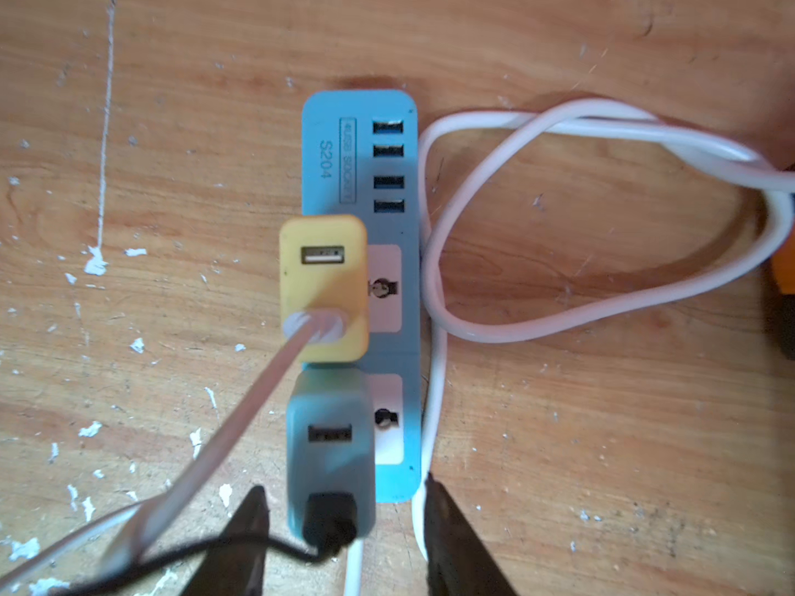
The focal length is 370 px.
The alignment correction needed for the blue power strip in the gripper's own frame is 3 mm to the right and 78 mm up.
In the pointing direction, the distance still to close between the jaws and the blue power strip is 107 mm.
